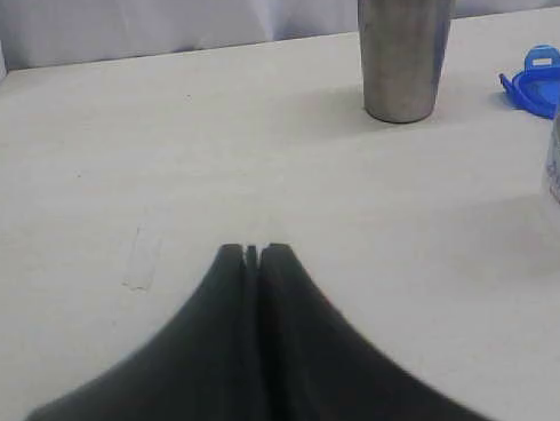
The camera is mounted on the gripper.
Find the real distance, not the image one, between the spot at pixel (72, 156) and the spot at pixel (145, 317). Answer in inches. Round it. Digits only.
8

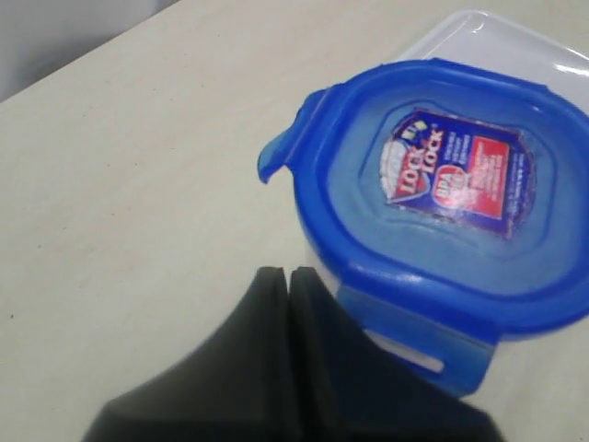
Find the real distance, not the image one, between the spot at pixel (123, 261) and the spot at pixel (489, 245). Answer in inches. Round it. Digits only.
10

